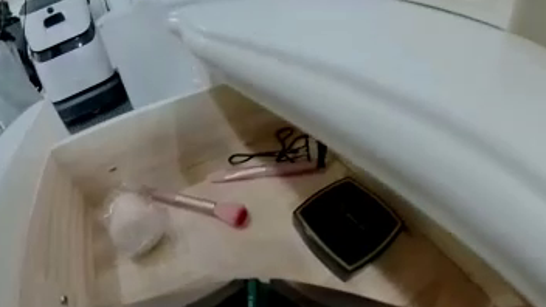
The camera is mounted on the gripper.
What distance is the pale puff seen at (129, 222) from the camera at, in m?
0.159 m, roughly.
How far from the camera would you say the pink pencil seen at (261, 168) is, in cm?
Roughly 22.0 cm.
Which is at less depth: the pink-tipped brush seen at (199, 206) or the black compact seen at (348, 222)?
The black compact, it seems.
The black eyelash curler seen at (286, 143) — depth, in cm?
The depth is 23.9 cm.
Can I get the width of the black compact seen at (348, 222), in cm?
Looks like 6.5 cm.
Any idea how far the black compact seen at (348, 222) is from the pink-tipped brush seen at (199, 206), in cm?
Somewhere around 12.0 cm.
